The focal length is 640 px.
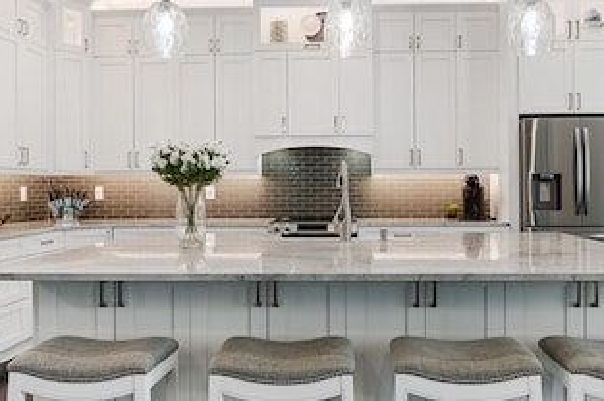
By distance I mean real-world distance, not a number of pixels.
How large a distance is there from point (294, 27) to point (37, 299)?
365 centimetres

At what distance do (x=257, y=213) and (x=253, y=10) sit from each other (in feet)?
5.90

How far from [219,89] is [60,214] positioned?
5.84 feet

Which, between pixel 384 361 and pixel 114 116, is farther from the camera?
pixel 114 116

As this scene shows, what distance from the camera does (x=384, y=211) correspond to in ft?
19.0

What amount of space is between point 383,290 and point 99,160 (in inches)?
157

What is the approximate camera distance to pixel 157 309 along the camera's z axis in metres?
2.52

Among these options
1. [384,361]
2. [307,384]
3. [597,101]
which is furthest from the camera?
[597,101]

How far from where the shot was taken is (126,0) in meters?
5.76

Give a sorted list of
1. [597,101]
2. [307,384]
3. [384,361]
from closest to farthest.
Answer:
[307,384], [384,361], [597,101]

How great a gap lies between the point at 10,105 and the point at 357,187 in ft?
9.51

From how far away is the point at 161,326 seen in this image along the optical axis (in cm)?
252

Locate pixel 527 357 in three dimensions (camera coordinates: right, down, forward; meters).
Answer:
(0.71, 0.49, 1.96)

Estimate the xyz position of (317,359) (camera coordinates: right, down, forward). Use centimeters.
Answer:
(5, 50, 202)

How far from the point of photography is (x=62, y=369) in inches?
78.7

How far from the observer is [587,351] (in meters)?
2.02

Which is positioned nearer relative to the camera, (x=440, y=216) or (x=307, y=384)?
(x=307, y=384)

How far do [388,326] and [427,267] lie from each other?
0.41 m

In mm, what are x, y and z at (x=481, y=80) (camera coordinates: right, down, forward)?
(1534, -1027, 5364)

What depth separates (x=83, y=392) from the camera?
78.7 inches

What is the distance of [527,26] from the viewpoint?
9.26ft

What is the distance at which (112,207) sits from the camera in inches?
238
